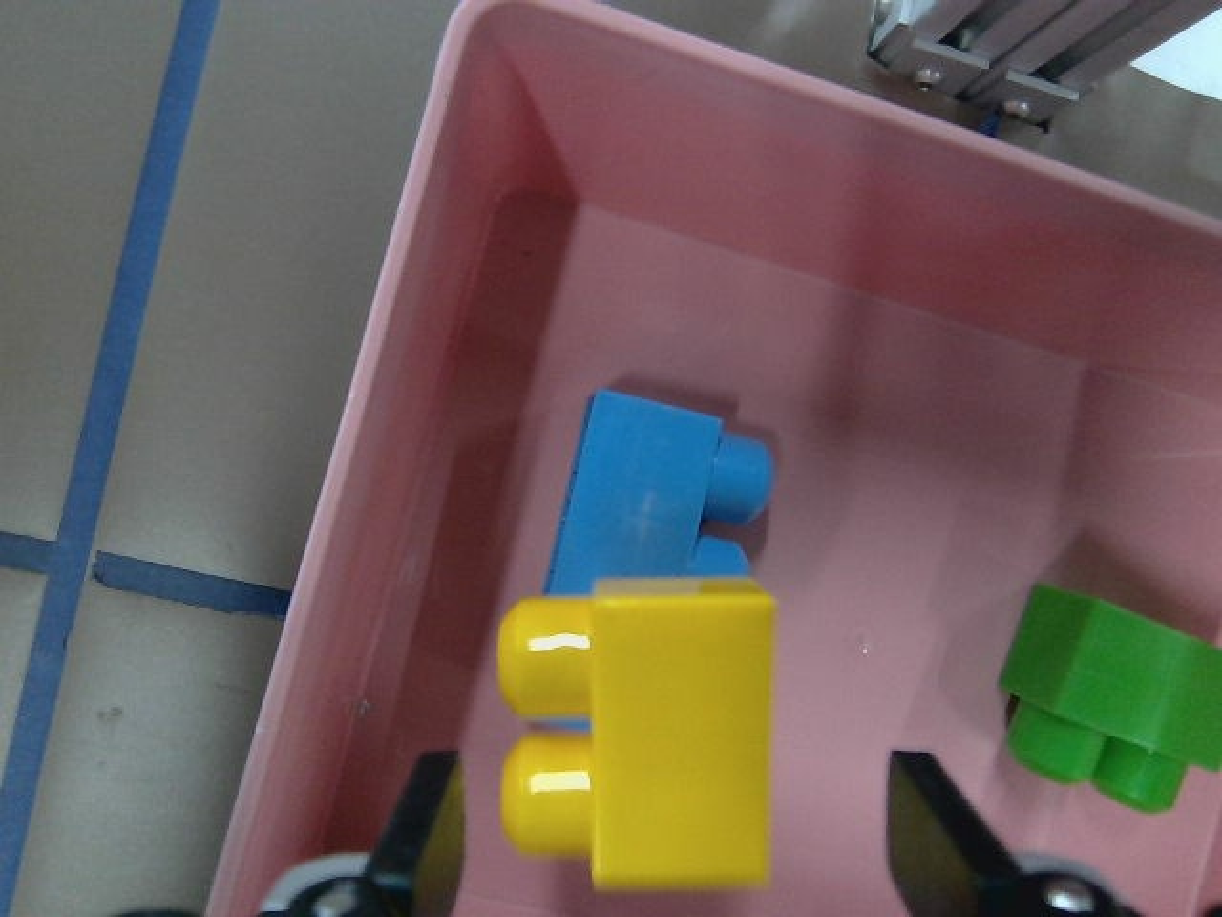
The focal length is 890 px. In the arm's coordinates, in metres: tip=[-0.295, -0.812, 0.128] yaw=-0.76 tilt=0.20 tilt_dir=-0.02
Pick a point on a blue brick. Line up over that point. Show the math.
Blue brick: at (648, 488)
Where the gripper would land: (633, 700)
Offset right in the picture ~ 0.010 m
Offset up in the picture ~ 0.052 m
Picture right, in the arm's axes = (cos(yaw), sin(yaw)) = (cos(-0.76), sin(-0.76)) = (0.725, -0.689)
Picture up, in the arm's axes = (-sin(yaw), cos(yaw)) = (0.689, 0.725)
Move = offset right * picture right + offset up * picture up = 0.010 * (0.725, -0.689) + 0.052 * (0.689, 0.725) = (0.043, 0.031) m
Goal = tip + move = (-0.295, -0.812) + (0.043, 0.031) = (-0.252, -0.781) m
Length of the move = sqrt(0.043**2 + 0.031**2) = 0.053 m
Lined up before the move (within 0.02 m)? 0.053 >= 0.02, so no
